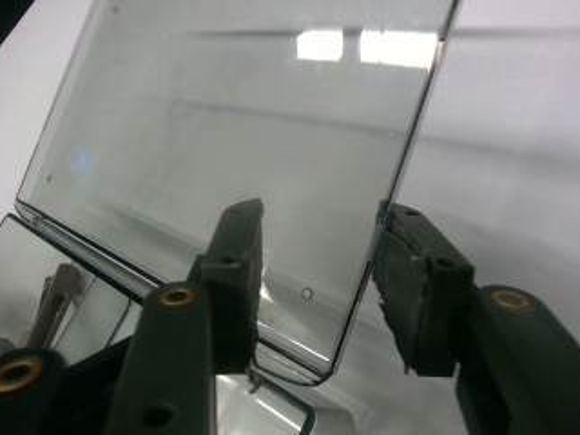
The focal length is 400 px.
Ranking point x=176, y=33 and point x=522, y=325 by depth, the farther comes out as point x=176, y=33.
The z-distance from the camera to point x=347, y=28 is 0.204 m.
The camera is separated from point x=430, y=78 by 0.169 m.
